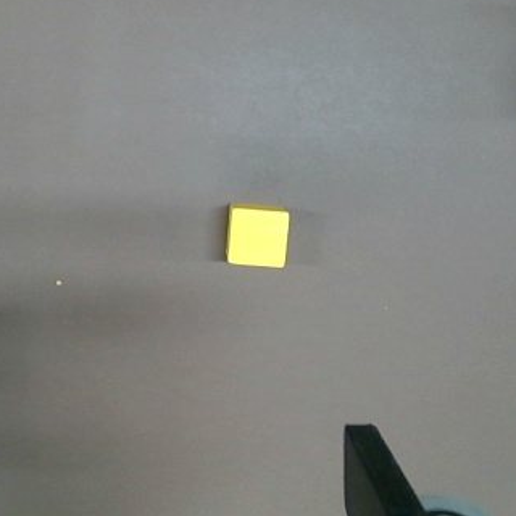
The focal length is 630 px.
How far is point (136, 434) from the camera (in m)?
0.607
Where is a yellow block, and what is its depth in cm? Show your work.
Position in the image: (257, 228)
Edge pixels: (227, 233), (287, 238)
Apparent size = sqrt((287 - 227)^2 + (238 - 233)^2) = 60 px
Real size: about 5.1 cm
Depth = focal length * real size / apparent size = 630 * 5.1 / 60 = 53.5 cm
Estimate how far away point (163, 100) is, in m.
0.572
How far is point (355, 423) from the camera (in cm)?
60.2
